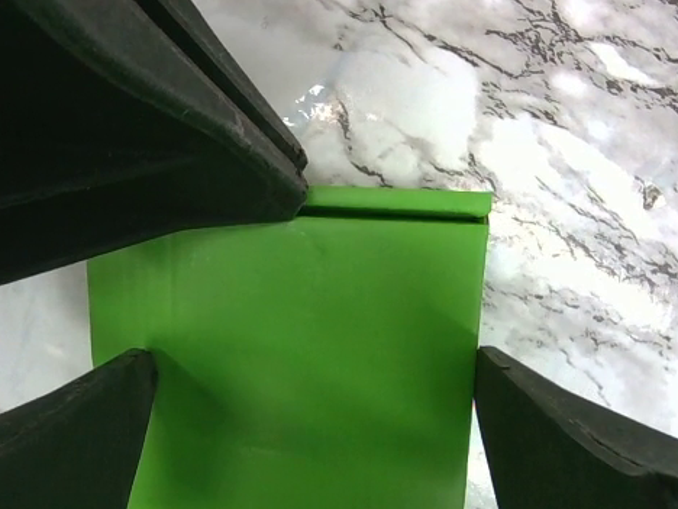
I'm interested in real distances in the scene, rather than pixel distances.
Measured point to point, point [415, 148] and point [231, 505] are 11.2 cm apart.
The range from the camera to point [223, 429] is 14.9 cm.
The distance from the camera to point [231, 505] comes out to 15.0 cm.
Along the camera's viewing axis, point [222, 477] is 15.0 cm out.
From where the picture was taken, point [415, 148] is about 16.6 cm away.
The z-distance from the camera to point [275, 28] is 16.2 cm.
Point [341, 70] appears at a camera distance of 16.3 cm.
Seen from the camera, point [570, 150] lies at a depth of 16.5 cm.
